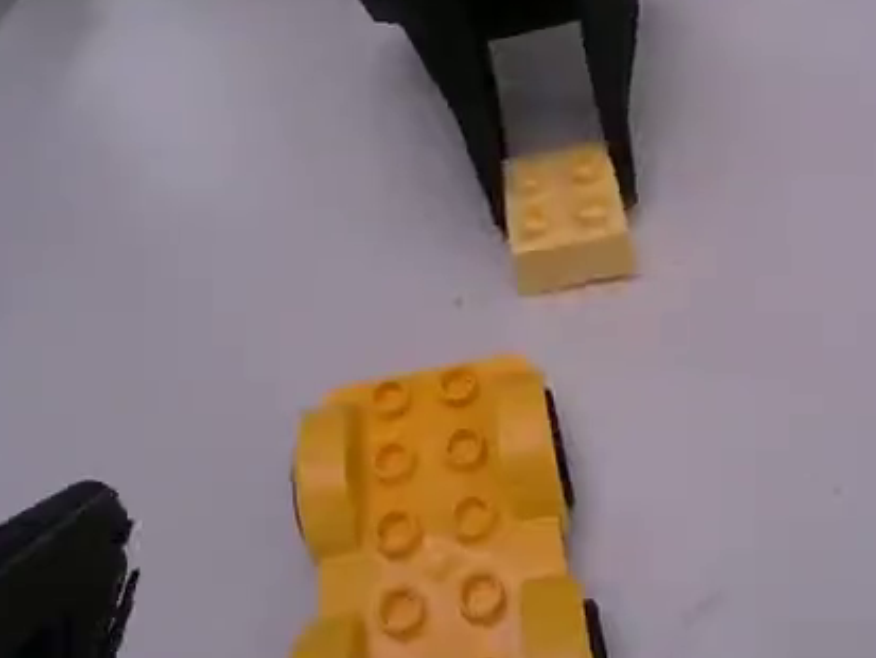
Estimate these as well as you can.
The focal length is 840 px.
How far is the yellow block at (x=567, y=215) beyond where the jaws currently end, along the gripper axis?
0.137 m.
Left or right: which way must the jaws travel to line up with the yellow block at (x=567, y=215)?
Right.
